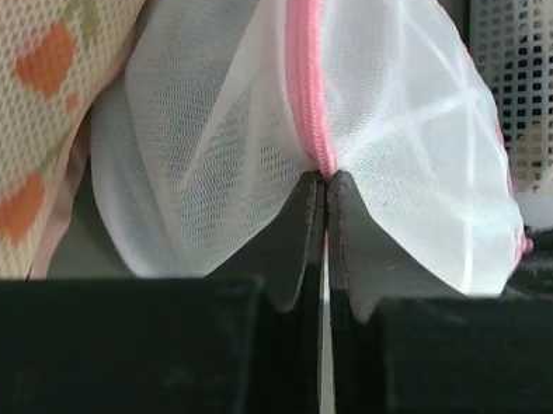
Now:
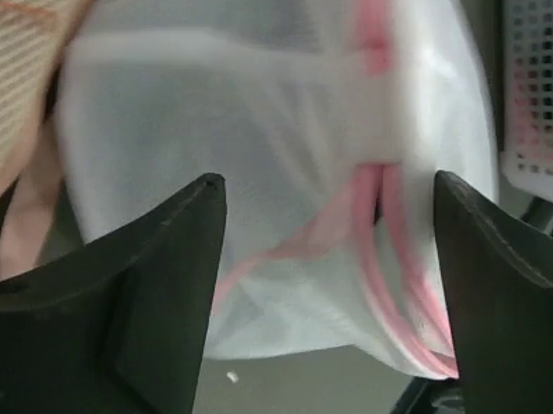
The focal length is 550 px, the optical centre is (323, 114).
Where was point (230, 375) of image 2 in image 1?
hidden
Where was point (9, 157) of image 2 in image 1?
[114, 58]
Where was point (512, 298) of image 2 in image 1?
on the gripper
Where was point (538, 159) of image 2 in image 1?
hidden
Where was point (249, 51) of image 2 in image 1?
moved
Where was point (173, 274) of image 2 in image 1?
on the gripper
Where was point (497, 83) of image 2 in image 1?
hidden
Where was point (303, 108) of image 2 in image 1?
moved
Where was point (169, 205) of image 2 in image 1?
on the gripper
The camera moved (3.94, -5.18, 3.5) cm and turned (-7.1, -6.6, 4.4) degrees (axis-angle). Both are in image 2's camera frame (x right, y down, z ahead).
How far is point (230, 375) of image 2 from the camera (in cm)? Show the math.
In image 1: hidden, so can't triangulate
Depth by eye ≈ 27.0 cm
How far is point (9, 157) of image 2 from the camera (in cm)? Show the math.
In image 1: (114, 58)
Lens distortion: small
Without the rotation = (114, 58) rotated by (7.1, 6.6, -4.4) degrees = (175, 5)
Shift in x = 175 - 9 = 166 px
Pixels from centre = 175 - 323 = -148 px
Depth = (focal length * move right - pixels from centre * move ahead) / shift = (550 * 3.94 - (-148) * 3.5) / 166 = (2167 - (-518)) / 166 = 2685 / 166 = 16.2 cm
